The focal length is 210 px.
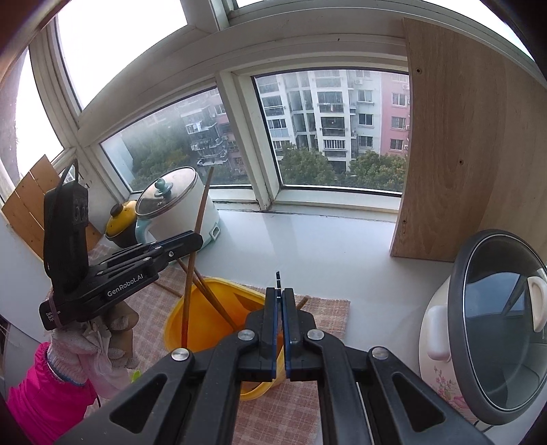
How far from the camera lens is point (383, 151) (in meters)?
0.365

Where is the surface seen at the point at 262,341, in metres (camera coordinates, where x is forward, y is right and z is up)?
(0.077, -0.005, -0.041)

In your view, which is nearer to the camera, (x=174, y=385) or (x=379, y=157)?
(x=174, y=385)

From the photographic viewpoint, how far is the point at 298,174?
48.3cm

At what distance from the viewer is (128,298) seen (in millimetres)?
428

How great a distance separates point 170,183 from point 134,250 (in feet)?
0.948

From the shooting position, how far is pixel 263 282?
39.3 centimetres

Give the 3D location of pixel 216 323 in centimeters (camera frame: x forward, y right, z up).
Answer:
(29.1, -8.8, -12.9)

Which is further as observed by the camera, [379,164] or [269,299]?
[379,164]

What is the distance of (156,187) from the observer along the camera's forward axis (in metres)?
0.398

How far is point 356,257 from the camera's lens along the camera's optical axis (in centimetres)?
38.3

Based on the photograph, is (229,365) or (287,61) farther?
(287,61)

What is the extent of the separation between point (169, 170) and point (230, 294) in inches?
21.07

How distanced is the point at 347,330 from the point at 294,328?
0.868 ft

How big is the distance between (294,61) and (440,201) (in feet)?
1.053

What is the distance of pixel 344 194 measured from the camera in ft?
1.536

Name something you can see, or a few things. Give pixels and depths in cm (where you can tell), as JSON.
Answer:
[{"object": "rice cooker", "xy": [492, 322]}, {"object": "yellow bin", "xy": [205, 310], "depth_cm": 26.6}]

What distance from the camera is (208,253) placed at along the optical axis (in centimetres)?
47.0
